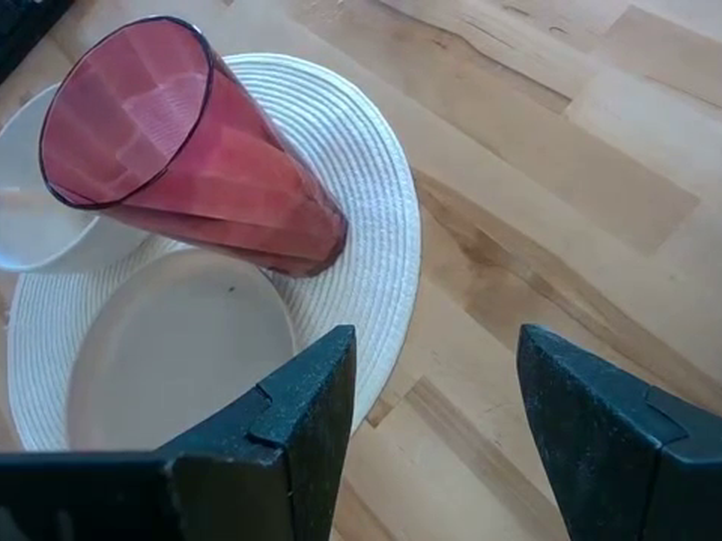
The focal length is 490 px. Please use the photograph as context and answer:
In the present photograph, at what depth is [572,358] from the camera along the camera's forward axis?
8.5 centimetres

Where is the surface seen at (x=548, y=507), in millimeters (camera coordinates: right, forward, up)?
(96, 243, -121)

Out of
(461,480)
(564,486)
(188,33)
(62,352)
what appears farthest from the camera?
(62,352)

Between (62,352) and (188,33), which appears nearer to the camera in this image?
(188,33)

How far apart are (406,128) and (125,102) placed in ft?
0.578

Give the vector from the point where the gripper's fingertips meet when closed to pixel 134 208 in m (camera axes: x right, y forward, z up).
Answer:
(-0.109, 0.093, 0.043)

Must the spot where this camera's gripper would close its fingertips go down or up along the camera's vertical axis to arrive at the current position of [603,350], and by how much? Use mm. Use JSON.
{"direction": "down", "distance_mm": 25}

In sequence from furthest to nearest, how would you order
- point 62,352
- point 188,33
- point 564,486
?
point 62,352 → point 188,33 → point 564,486

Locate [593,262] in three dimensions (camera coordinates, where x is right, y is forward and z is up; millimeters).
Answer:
(132, 268, 5)

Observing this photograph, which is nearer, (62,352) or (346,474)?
(346,474)

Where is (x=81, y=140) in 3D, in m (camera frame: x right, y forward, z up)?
(-0.127, 0.235, 0.059)

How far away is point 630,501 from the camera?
0.209 ft

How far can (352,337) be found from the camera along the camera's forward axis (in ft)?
0.334

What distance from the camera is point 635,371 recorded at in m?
0.244

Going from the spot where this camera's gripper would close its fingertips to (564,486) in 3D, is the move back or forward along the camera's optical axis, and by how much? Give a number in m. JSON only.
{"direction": "back", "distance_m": 0.025}

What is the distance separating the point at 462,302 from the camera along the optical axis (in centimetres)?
29.2

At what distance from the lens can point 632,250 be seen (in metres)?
0.261

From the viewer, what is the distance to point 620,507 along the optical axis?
0.066 m

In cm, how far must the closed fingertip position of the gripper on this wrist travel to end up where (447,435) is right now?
18.5

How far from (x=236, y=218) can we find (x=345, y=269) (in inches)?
4.17

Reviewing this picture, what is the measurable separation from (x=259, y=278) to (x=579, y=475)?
0.963ft

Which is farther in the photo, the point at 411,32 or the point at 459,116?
the point at 411,32

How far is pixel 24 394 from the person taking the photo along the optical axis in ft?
1.348

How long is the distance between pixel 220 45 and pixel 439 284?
31.0 cm

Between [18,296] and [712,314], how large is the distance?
0.519 metres

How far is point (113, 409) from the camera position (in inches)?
14.51

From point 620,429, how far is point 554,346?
2.6 cm
